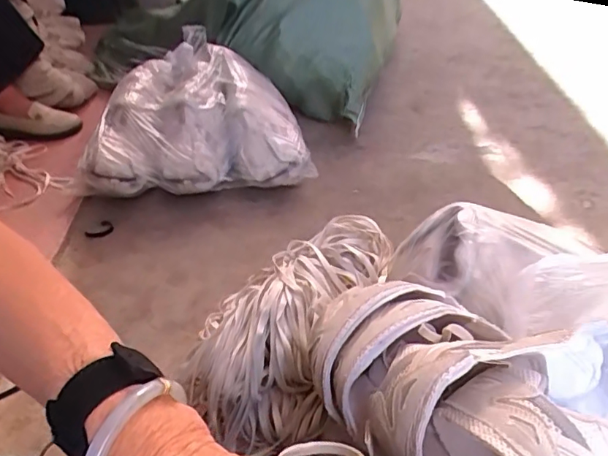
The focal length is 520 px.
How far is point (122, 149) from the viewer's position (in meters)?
1.140

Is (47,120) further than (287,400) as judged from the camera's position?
Yes

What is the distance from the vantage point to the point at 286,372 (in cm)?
61.9

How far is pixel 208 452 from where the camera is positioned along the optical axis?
254 mm

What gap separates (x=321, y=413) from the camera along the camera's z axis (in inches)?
23.88

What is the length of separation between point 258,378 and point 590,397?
0.348 meters

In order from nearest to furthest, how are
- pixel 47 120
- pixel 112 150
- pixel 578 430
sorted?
pixel 578 430, pixel 112 150, pixel 47 120

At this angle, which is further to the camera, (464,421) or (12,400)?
(12,400)

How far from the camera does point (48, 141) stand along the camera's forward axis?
4.645 feet

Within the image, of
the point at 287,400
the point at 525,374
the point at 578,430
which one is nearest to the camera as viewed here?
the point at 578,430

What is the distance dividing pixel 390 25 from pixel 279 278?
1.525 meters

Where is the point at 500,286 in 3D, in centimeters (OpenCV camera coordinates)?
(20.9, 6.2, 55.4)

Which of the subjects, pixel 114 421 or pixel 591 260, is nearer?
pixel 114 421

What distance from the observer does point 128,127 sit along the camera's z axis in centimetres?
116.5

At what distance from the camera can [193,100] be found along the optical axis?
118.8 cm

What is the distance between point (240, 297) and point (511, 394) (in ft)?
1.784

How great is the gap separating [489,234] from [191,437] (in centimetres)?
41.8

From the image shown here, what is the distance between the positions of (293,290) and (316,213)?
530 millimetres

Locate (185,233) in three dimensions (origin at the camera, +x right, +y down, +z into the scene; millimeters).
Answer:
(-251, 12, 1106)

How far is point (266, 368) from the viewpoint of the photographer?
24.71 inches

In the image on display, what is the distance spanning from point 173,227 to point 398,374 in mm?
798

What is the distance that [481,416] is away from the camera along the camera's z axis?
38.6 cm

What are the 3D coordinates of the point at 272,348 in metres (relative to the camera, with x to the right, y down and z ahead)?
(-0.036, 0.141, 0.612)
